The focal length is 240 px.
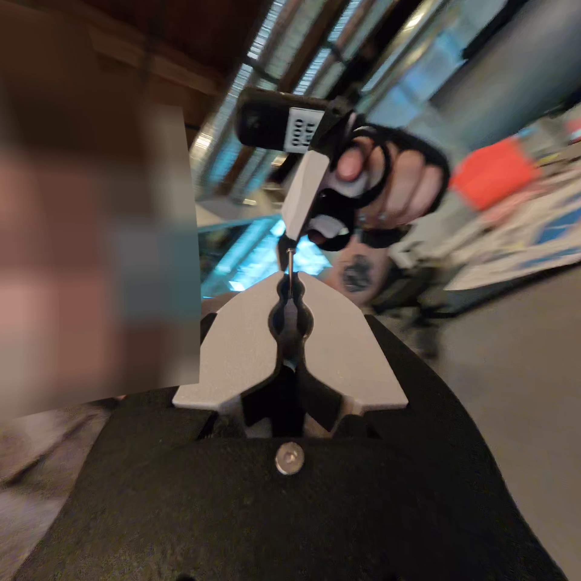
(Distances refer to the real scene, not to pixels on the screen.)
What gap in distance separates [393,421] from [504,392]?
336mm

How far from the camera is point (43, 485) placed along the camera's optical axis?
0.193 meters

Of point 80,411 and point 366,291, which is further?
point 366,291

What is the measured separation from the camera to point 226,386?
0.068 metres

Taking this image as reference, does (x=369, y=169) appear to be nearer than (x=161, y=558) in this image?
No

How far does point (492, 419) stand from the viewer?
27.1 cm

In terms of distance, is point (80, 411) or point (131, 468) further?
point (80, 411)

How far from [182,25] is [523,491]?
3.341m

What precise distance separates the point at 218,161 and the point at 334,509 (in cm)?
341.2

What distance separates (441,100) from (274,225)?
313.3 centimetres

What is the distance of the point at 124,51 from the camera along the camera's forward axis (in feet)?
5.836

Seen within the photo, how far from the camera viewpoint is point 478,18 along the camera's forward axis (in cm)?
328.9

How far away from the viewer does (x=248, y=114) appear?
20.9 cm

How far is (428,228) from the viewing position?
172.10 inches

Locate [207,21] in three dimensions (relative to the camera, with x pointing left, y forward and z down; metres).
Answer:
(0.759, 2.220, -2.446)

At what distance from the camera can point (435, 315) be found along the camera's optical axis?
169.2 cm

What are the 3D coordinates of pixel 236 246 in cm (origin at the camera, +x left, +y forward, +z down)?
(111.1, 498.7, -90.1)

